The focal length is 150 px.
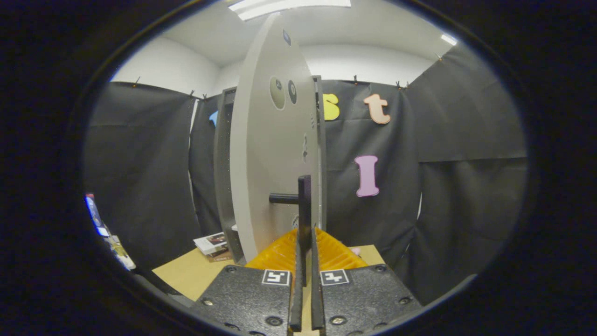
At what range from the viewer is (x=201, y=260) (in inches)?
10.31

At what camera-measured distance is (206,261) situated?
261 millimetres

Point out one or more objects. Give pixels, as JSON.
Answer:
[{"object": "dark door handle", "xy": [304, 210]}]

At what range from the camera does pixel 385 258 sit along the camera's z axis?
2.123 ft

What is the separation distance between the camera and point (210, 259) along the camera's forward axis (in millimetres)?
261

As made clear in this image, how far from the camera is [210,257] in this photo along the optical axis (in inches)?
10.33

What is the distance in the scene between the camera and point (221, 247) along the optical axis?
0.950ft

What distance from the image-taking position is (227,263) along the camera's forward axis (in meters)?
0.275
